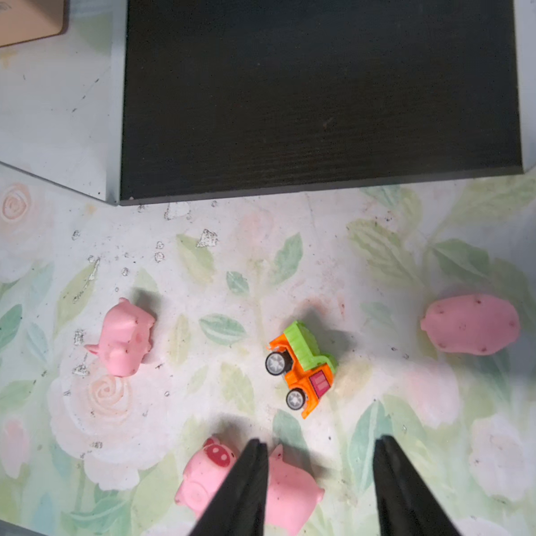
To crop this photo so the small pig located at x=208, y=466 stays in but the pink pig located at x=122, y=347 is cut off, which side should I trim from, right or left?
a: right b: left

b

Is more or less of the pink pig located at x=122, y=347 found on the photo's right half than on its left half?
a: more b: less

b

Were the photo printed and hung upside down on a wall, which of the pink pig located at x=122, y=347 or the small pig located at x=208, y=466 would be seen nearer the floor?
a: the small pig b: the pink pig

b

